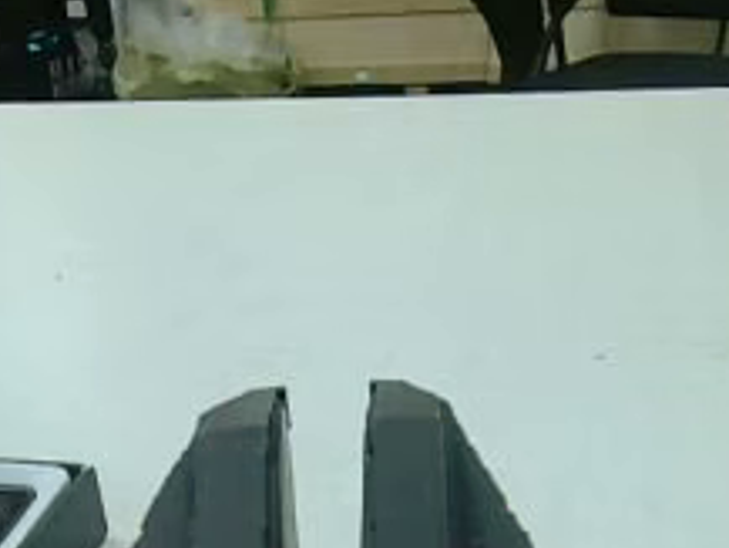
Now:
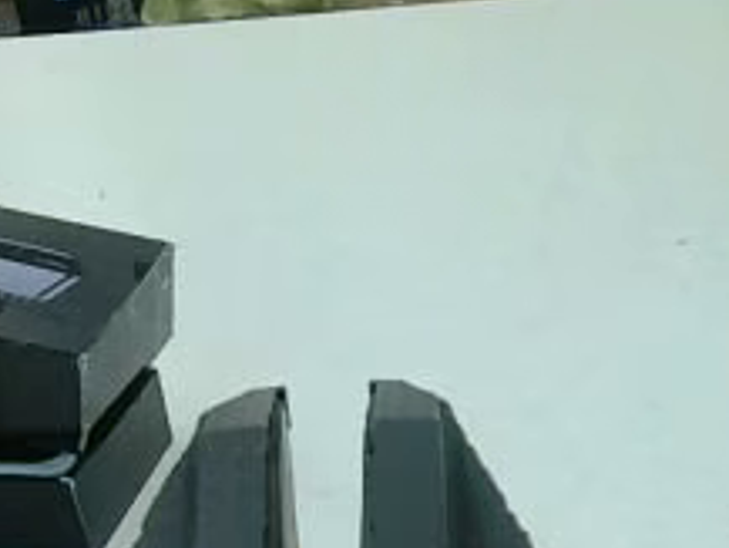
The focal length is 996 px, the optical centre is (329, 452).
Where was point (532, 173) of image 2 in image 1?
[470, 278]
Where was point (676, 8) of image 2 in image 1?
[616, 117]
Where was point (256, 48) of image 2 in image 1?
[219, 132]
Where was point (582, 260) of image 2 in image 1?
[509, 370]
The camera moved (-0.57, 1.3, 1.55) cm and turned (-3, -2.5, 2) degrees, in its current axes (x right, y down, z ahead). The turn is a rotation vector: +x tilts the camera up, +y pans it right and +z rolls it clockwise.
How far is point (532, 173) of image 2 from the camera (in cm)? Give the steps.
Match in image 1: (470, 278)
Lens distortion: small
Corrected for the turn = (470, 278) rotated by (3, 2.5, -2) degrees = (509, 217)
Parallax in y = 217 - 173 = 44 px
Pixels from centre = 217 - 452 = -235 px
Depth = (focal length * move down - pixels from centre * move ahead) / parallax = (996 * 1.3 - (-235) * 1.55) / 44 = (1294.8 - (-364.25)) / 44 = 1659.05 / 44 = 37.7 cm
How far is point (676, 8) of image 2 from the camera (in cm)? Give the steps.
Match in image 1: (616, 117)
Lens distortion: small
Corrected for the turn = (616, 117) rotated by (3, 2.5, -2) degrees = (657, 42)
Parallax in y = 42 - 8 = 34 px
Pixels from centre = 42 - 452 = -410 px
Depth = (focal length * move down - pixels from centre * move ahead) / parallax = (996 * 1.3 - (-410) * 1.55) / 34 = (1294.8 - (-635.5)) / 34 = 1930.3 / 34 = 56.8 cm
